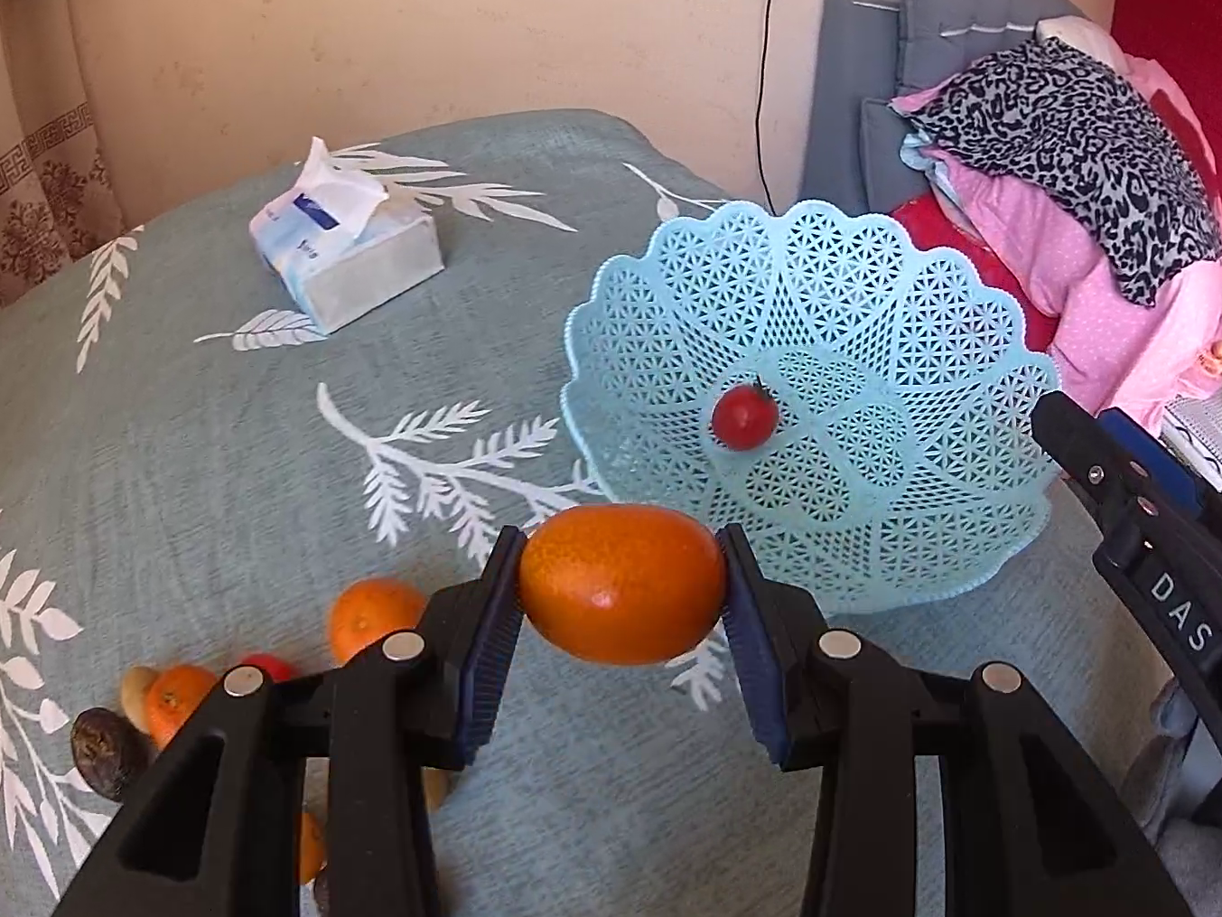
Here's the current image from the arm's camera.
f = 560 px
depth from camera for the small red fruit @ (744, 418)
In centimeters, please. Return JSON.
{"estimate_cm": 22.8}
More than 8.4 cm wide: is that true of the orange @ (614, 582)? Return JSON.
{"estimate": false}
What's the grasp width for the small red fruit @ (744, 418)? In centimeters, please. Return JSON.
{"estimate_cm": 2.9}
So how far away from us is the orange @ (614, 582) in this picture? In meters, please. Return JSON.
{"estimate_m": 0.093}
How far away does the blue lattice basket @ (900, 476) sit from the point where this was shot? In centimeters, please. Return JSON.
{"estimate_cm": 22.9}
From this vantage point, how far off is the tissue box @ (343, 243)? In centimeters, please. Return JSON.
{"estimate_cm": 27.9}
